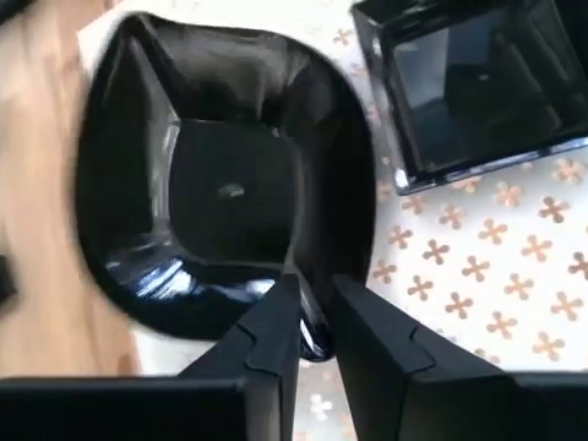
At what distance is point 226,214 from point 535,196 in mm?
97

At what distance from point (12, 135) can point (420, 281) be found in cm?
48.7

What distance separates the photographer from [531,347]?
10.4 centimetres

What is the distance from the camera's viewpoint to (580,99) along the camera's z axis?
10.4cm

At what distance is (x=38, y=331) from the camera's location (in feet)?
1.205

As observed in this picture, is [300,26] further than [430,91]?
Yes

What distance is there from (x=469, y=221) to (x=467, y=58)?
0.156ft

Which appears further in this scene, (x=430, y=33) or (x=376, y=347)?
(x=430, y=33)

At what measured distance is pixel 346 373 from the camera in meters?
0.088

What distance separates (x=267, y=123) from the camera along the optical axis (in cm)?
14.3

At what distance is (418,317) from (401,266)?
15 mm

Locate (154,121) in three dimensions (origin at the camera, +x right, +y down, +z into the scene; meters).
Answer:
(-0.055, -0.039, 0.155)

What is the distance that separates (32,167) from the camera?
1.350ft

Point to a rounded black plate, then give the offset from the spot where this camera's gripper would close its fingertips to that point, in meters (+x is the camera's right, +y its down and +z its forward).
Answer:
[213,172], offset (-0.037, -0.037, 0.039)

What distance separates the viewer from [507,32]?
114mm

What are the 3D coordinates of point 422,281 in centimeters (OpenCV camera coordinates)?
(3.7, 1.8, 11.6)

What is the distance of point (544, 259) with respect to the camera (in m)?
0.107

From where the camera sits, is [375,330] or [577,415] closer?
[577,415]
